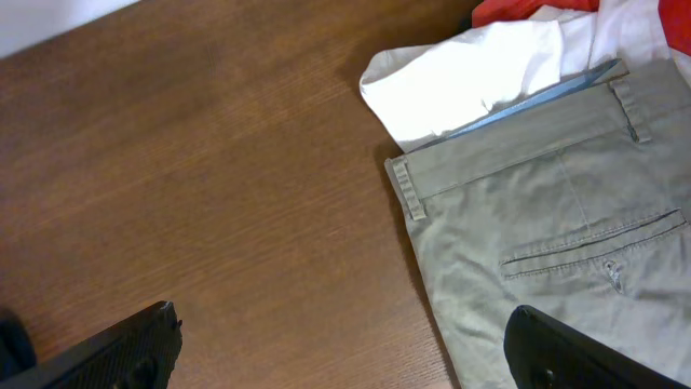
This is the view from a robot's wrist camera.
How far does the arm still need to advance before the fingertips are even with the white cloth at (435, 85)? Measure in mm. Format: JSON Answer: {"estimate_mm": 207}
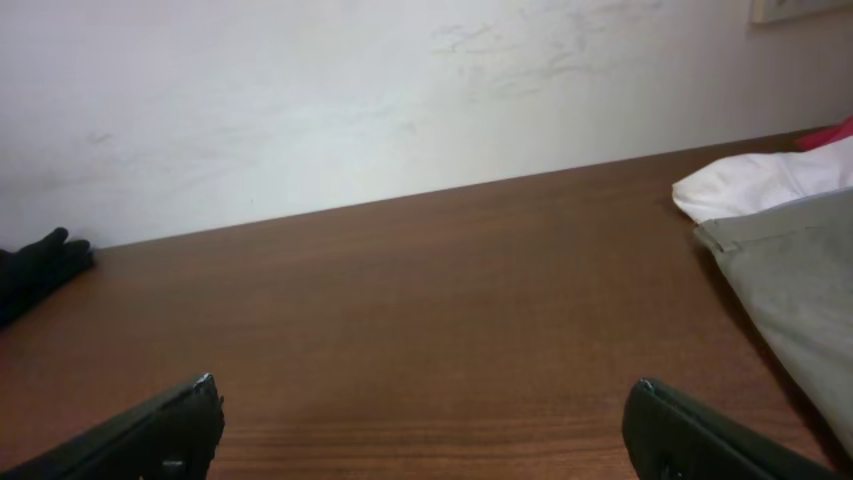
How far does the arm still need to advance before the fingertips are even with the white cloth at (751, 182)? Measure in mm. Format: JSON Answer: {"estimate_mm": 316}
